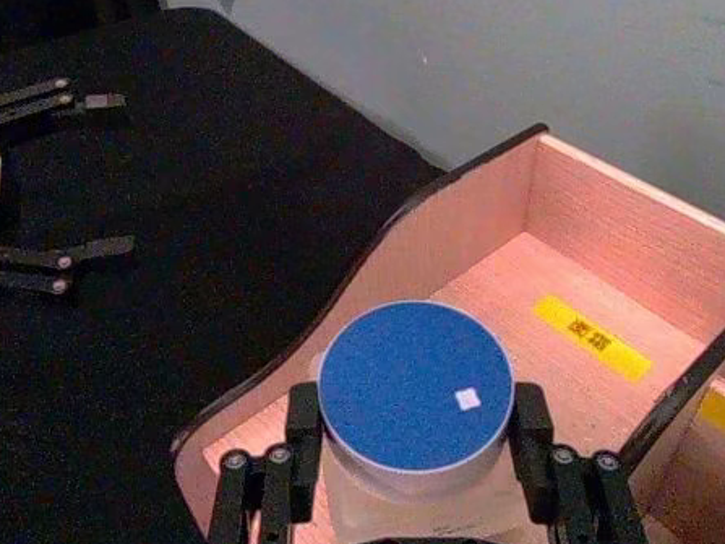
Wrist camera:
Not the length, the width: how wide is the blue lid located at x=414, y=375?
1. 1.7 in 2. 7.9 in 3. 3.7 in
1
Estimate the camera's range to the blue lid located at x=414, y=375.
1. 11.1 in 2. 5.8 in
2
